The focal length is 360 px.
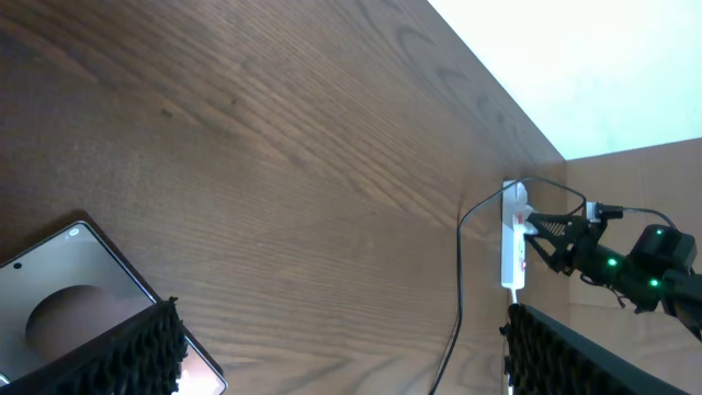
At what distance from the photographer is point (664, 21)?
0.551 meters

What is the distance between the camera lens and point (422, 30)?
1.800ft

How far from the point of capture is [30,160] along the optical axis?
214mm

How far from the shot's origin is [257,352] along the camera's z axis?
0.307 m

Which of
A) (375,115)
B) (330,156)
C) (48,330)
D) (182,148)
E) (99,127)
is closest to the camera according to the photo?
(48,330)

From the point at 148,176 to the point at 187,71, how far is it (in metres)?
0.091

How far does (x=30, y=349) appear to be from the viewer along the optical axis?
206 mm

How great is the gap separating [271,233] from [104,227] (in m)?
0.130

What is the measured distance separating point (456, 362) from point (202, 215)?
0.436 m

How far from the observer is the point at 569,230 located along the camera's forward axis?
55.9 centimetres

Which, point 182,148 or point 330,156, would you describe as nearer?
point 182,148

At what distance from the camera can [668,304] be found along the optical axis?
0.502m

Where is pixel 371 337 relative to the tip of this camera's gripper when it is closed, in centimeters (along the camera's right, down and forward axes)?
(2.1, 12.6, 31.2)

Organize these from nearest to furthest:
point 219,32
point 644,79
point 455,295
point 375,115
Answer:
point 219,32 → point 375,115 → point 455,295 → point 644,79

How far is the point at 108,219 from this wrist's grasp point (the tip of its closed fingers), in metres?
0.220

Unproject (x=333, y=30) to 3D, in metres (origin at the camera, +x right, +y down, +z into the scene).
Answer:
(-0.023, -0.194, 0.410)

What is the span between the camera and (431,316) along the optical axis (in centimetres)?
49.6

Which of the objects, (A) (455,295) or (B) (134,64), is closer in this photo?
(B) (134,64)

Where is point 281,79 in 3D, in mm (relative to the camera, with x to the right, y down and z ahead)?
(-72, -117, 351)

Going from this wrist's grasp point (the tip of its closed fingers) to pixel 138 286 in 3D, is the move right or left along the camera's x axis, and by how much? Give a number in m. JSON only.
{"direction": "left", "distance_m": 0.148}

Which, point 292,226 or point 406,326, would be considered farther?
point 406,326

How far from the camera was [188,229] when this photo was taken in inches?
10.86

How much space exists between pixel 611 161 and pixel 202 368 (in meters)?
1.099

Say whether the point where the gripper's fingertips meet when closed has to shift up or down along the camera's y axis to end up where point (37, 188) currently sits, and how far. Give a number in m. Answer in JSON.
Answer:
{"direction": "up", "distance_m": 0.040}

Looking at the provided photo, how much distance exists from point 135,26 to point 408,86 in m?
0.343

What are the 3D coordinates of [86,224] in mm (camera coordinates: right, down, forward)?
(-171, 17, 225)

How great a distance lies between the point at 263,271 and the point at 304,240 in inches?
2.07
